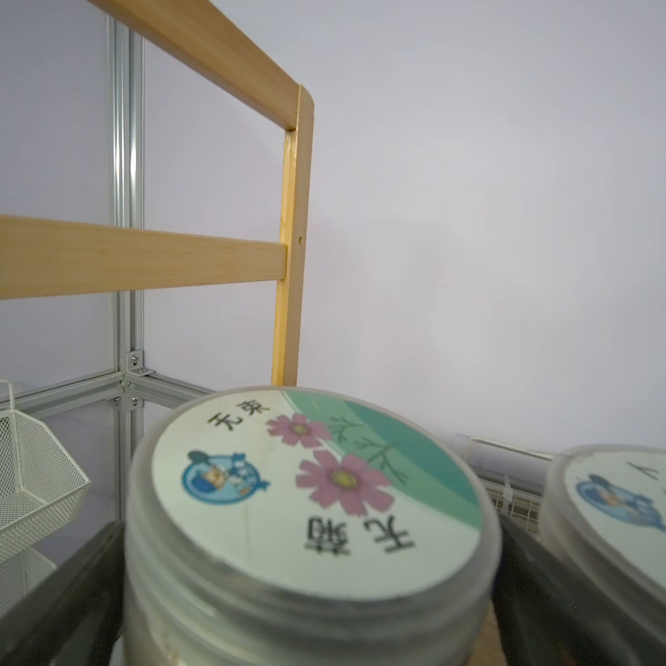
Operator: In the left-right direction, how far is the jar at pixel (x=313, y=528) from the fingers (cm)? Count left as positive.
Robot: -0.1
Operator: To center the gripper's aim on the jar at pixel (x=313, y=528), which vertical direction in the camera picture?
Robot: up
